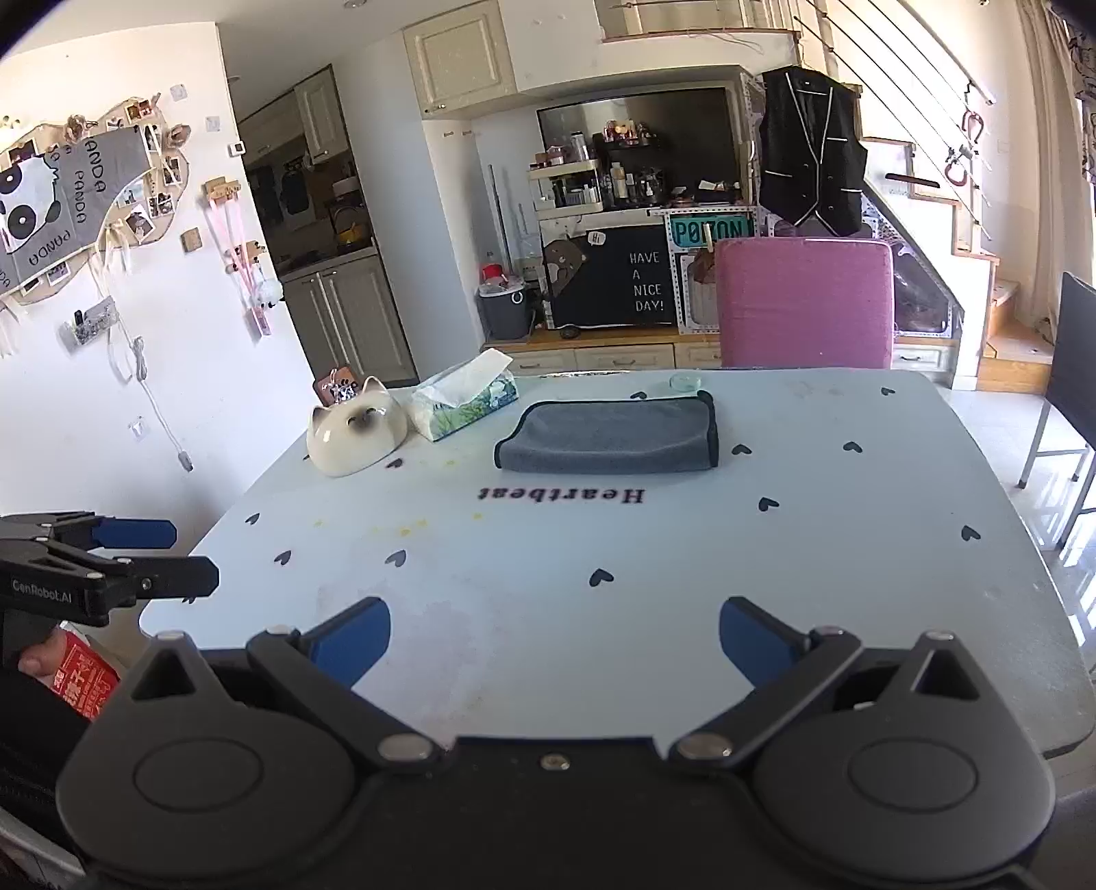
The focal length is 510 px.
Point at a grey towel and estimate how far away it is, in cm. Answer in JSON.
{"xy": [659, 434], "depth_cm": 68.7}
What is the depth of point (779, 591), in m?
0.450
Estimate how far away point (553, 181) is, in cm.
210.0
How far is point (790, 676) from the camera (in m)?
0.071
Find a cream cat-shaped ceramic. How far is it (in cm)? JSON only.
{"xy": [351, 434], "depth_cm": 75.2}
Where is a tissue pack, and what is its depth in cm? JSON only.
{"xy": [477, 387], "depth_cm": 81.4}
